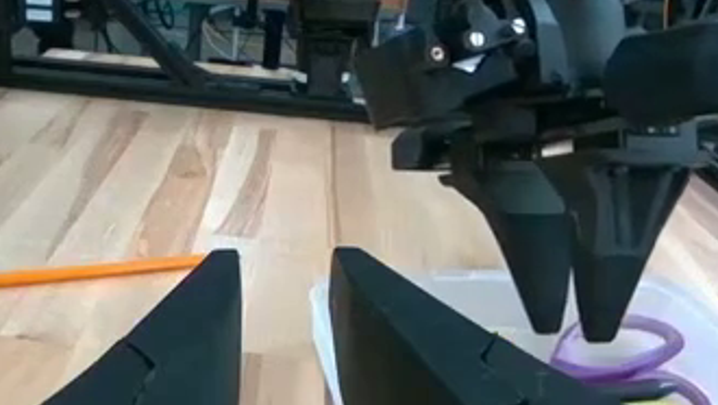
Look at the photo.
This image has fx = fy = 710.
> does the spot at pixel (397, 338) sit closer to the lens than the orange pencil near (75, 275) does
yes
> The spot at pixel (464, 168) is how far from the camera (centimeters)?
roughly 32.1 cm
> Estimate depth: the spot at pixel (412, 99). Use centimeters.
roughly 27.3 cm
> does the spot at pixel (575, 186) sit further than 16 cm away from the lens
yes
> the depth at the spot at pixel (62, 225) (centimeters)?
roughly 47.1 cm
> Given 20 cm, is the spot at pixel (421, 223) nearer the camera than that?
no
